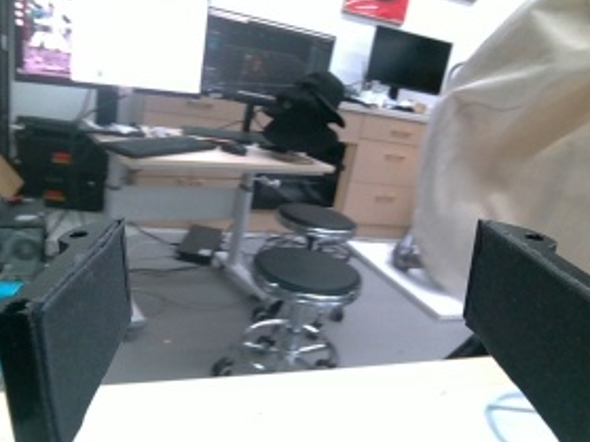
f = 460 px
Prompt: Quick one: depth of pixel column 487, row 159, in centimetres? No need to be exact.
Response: Its depth is about 32 centimetres.

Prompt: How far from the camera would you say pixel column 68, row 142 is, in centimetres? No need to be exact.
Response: Looks like 241 centimetres.

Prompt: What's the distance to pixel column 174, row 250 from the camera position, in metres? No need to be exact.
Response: That's 2.27 metres.

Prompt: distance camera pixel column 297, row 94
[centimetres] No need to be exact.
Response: About 158 centimetres from the camera.

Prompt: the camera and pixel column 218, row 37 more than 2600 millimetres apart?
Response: no

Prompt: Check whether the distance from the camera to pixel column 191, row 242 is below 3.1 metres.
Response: yes

